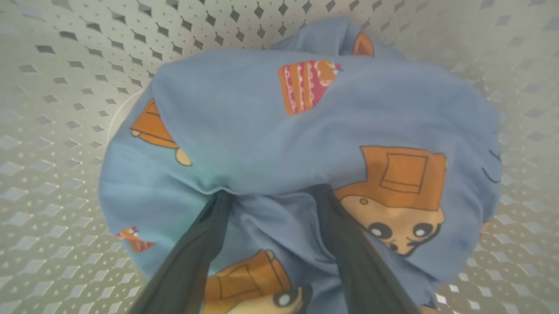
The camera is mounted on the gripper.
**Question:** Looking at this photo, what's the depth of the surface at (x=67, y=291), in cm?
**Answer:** 10.7 cm

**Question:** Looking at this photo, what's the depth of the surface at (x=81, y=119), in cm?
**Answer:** 10.7 cm

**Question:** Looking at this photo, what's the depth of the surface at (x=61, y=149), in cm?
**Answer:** 10.7 cm

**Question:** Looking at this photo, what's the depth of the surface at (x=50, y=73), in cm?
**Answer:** 8.4 cm

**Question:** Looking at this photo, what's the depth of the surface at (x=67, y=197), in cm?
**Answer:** 11.2 cm

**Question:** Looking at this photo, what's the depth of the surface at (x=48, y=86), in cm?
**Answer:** 8.7 cm

